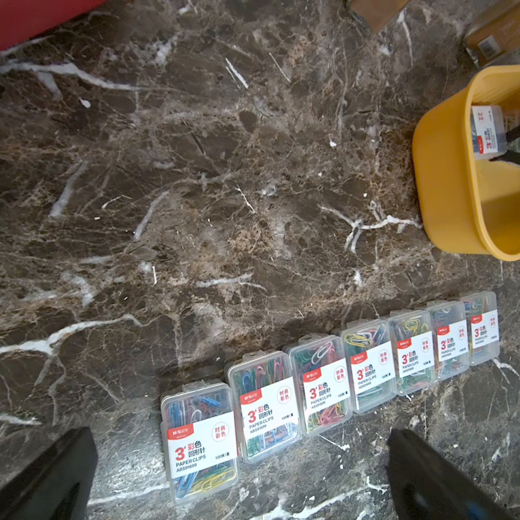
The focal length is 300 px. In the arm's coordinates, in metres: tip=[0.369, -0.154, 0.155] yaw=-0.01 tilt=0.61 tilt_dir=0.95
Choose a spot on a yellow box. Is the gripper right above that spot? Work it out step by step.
Yellow box: pixel (494, 208)
Going straight down, the gripper lands at: (167, 346)
Offset right in the image ~ 0.387 m
Offset up in the image ~ 0.127 m
Image right, in the arm's axes = (cos(yaw), sin(yaw)) = (cos(-0.01), sin(-0.01)) = (1.000, -0.010)
Image up, in the arm's axes = (-sin(yaw), cos(yaw)) = (0.010, 1.000)
Move = offset right * image right + offset up * image up = 0.387 * (1.000, -0.010) + 0.127 * (0.010, 1.000) = (0.388, 0.123) m
Target = tip + move = (0.369, -0.154) + (0.388, 0.123) = (0.757, -0.031) m
Length of the move = sqrt(0.388**2 + 0.123**2) = 0.407 m
Lined up (within 0.02 m)? 0.407 >= 0.02, so no
